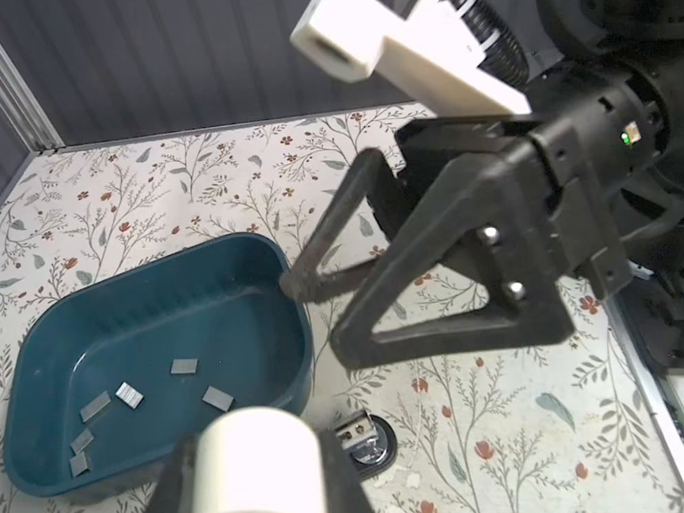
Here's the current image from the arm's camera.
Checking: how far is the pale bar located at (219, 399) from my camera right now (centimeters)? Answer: 39.6 cm
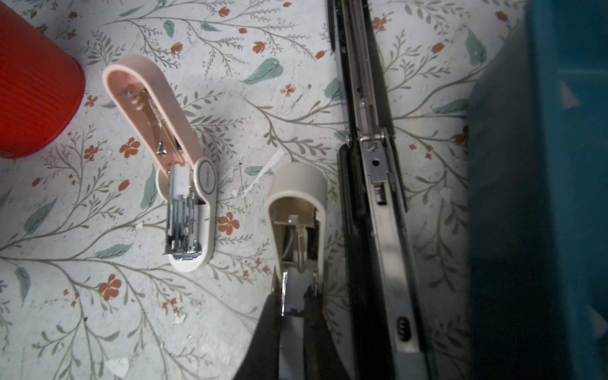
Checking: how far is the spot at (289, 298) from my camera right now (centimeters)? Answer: 9.9 cm
